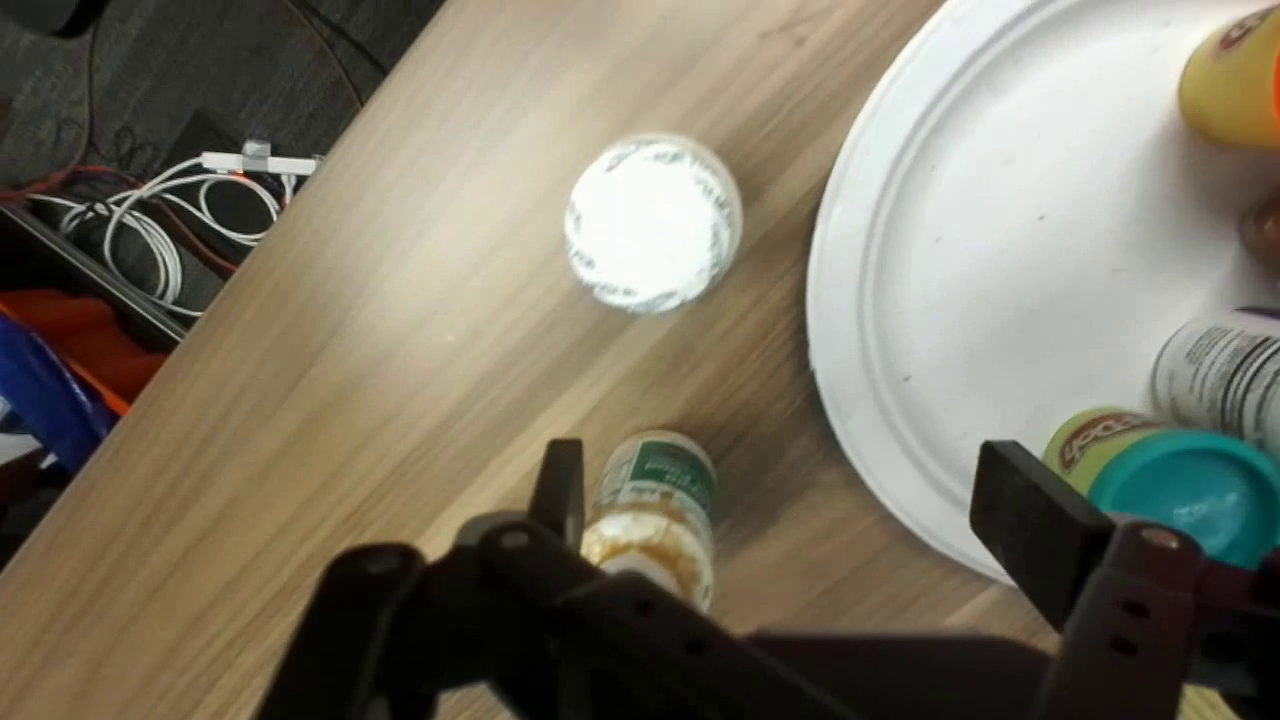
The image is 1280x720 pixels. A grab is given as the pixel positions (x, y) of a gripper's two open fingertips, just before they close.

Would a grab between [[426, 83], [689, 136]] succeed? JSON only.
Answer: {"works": false, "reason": "finger_hits_object"}

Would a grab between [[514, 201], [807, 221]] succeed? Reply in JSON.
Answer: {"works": true}

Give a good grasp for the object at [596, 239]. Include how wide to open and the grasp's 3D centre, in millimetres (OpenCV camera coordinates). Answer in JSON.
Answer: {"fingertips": [[601, 118], [712, 322]], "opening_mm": 62, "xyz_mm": [4, -38, 198]}

